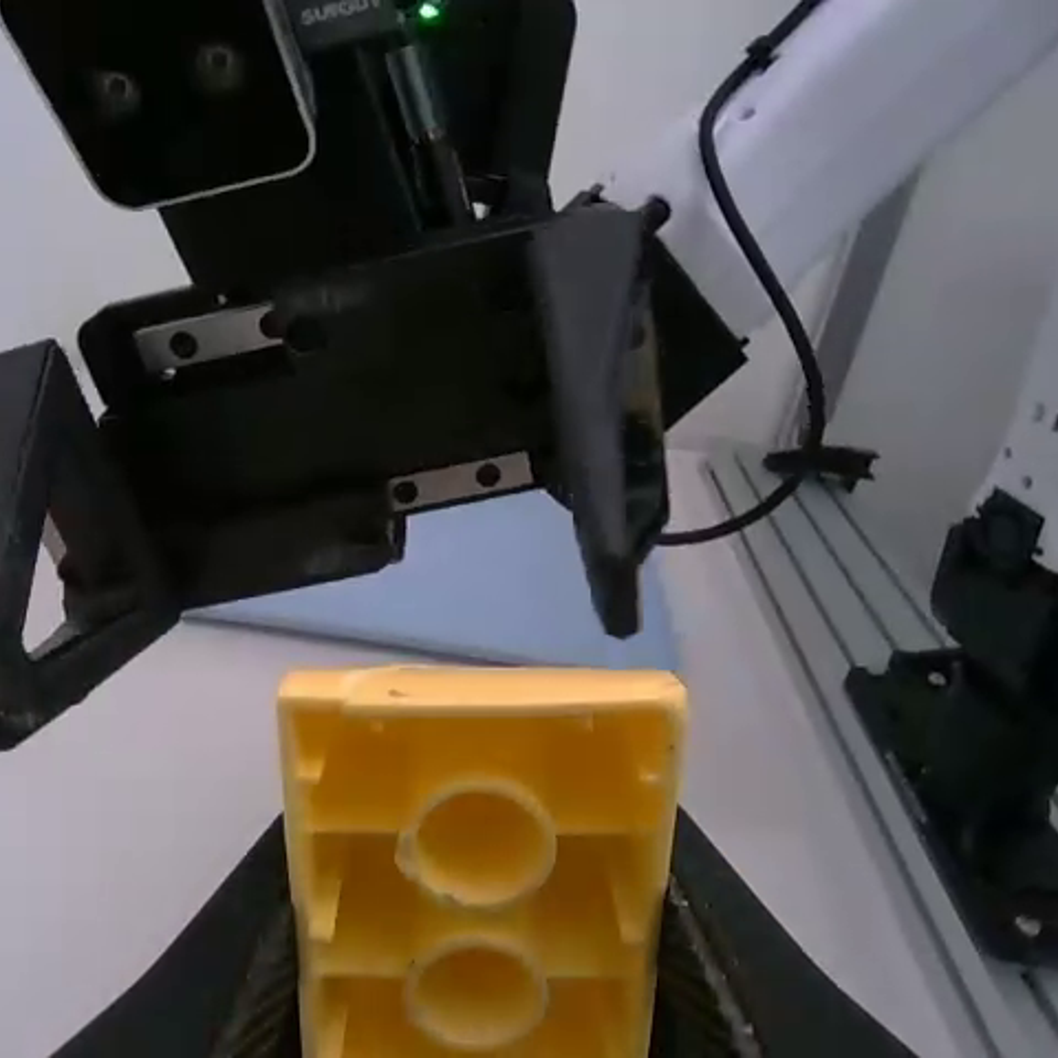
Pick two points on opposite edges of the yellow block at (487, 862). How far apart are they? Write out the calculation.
Actual size ≈ 3.2 cm
Endpoints: (289, 862), (666, 862)
Size in the image = 666 - 289 = 377 px
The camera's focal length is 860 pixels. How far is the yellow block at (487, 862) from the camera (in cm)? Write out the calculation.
Depth = focal length · actual size / size in the image = 860 · 3.2 / 377 = 7.3 cm
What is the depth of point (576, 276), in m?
0.15
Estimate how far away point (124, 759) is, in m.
0.45
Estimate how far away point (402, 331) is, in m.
0.17
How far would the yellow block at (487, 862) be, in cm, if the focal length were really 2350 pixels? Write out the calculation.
Depth = focal length · actual size / size in the image = 2350 · 3.2 / 377 = 19.9 cm
